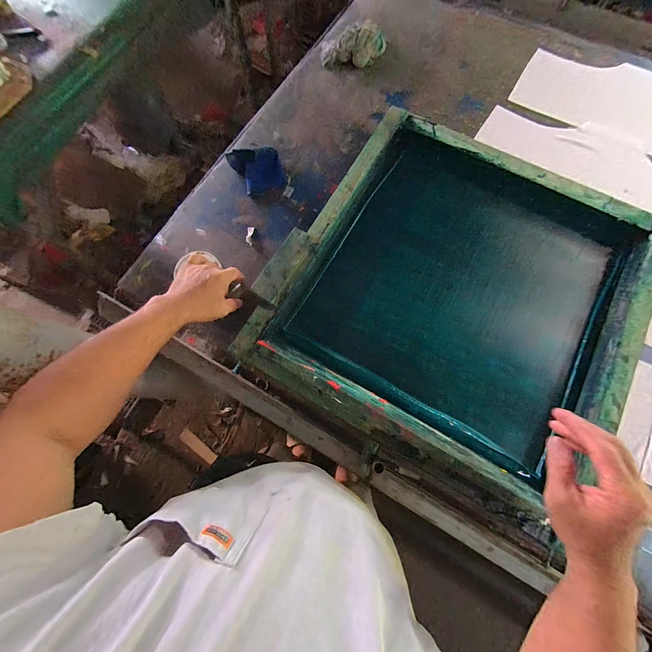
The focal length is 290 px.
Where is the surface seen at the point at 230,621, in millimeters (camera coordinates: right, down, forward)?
(-64, 197, 193)

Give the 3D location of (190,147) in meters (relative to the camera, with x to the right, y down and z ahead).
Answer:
(-0.955, -1.252, 2.036)

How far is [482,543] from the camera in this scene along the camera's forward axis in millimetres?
478

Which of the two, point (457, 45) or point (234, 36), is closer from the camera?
point (457, 45)

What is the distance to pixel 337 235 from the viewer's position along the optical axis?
620 mm

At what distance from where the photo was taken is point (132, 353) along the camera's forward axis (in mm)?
385

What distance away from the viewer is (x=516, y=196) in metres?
0.63

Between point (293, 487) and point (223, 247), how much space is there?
48.9cm

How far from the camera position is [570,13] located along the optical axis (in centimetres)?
86.4

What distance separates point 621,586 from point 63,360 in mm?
646

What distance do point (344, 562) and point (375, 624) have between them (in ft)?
0.19

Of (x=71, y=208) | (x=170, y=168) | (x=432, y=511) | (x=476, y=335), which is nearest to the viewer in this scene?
(x=432, y=511)

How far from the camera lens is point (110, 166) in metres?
1.71

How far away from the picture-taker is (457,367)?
21.55 inches

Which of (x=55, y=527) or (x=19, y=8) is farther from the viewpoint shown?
(x=19, y=8)

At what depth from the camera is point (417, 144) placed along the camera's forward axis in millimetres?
664

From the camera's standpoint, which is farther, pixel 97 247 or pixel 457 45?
pixel 97 247

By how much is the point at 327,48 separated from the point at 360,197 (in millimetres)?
520

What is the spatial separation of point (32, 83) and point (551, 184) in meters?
1.41

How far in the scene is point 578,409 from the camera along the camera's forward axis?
1.712 feet

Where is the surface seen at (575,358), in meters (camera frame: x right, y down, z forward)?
(0.478, 0.061, 0.556)

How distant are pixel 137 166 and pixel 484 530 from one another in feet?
7.89

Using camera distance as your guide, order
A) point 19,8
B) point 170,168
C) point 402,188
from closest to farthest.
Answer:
point 402,188 < point 19,8 < point 170,168
